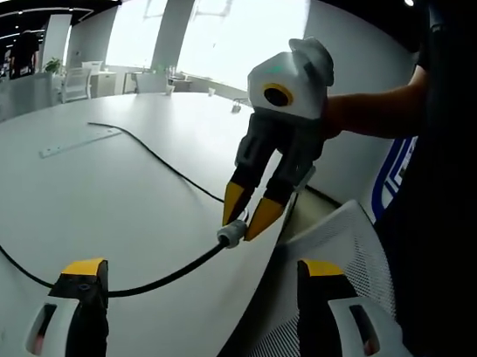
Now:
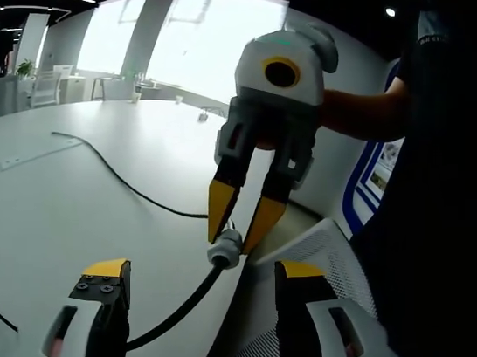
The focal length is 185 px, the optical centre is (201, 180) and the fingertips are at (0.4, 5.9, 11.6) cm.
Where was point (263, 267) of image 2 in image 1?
[293, 246]
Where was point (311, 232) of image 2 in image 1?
[338, 213]
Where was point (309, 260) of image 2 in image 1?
[336, 239]
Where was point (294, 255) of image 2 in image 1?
[323, 234]
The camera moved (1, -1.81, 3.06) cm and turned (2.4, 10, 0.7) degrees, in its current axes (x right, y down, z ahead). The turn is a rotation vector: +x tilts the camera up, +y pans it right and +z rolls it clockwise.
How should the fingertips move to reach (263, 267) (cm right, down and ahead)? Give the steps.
Same point in image 1: (293, 246)
Lens distortion: too large to triangulate
Estimated depth ≈ 30.6 cm
Right of the camera ≈ 11.5 cm
Down from the camera ≈ 16.4 cm
Offset = (right, down, depth) - fingertips = (11.5, 16.4, 30.6) - (0.4, 5.9, 11.6) = (11.1, 10.5, 19.0) cm
Would closing now pinch that exact spot? no
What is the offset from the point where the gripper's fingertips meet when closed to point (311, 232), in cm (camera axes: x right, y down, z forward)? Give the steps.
Same point in image 1: (338, 213)
Lens distortion: too large to triangulate
Estimated depth ≈ 25.8 cm
Right of the camera ≈ 18.0 cm
Down from the camera ≈ 8.7 cm
Offset = (right, down, depth) - fingertips = (18.0, 8.7, 25.8) - (0.4, 5.9, 11.6) = (17.6, 2.8, 14.2) cm
Would closing now pinch that exact spot? no
